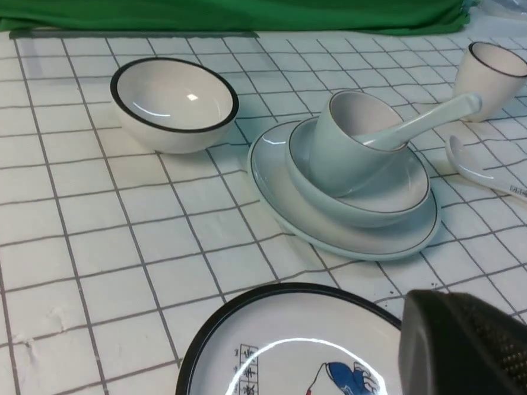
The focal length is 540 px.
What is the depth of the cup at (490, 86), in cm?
62.1
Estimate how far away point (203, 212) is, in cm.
44.8
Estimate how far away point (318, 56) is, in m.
0.70
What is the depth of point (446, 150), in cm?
56.8
